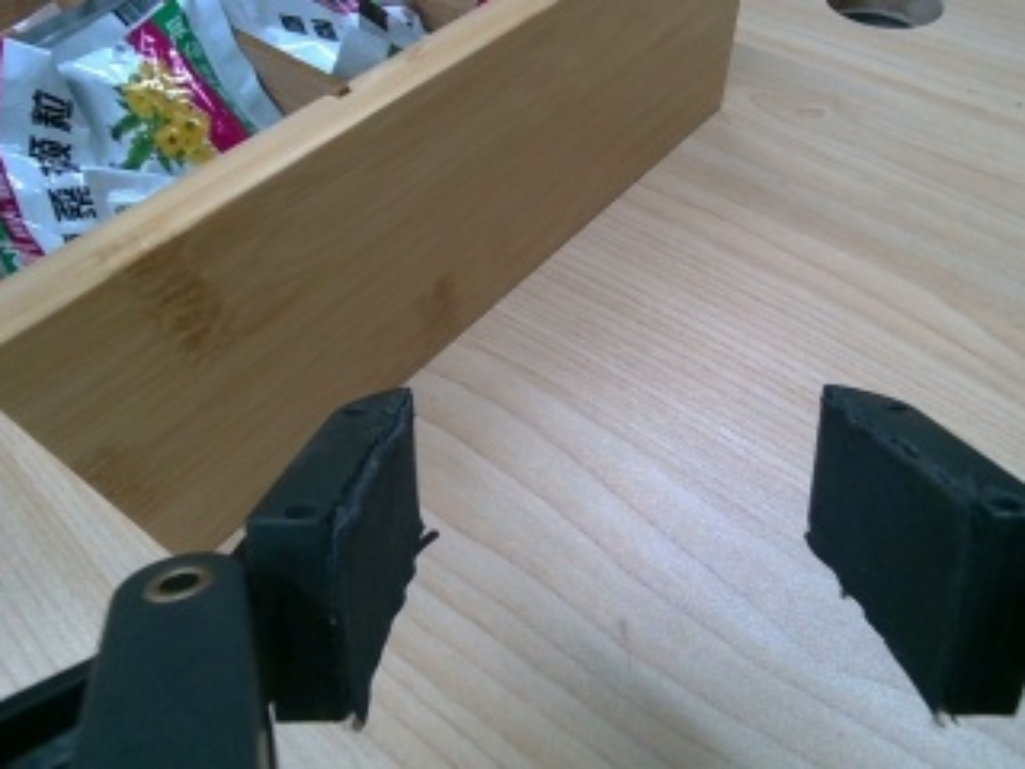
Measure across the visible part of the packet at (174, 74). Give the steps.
Actual size ≈ 3.5 cm
Edges: (89, 120), (236, 42)
Size in pixels = √((236 − 89)² + (120 − 42)²) = 166 px
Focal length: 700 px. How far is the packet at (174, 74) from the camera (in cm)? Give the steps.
Distance from the camera = focal length × actual size / size in pixels = 700 × 3.5 / 166 = 14.8 cm
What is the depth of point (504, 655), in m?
0.143
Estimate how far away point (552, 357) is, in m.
0.189
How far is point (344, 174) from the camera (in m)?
0.134
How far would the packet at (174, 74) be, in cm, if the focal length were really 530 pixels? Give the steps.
Distance from the camera = focal length × actual size / size in pixels = 530 × 3.5 / 166 = 11.2 cm
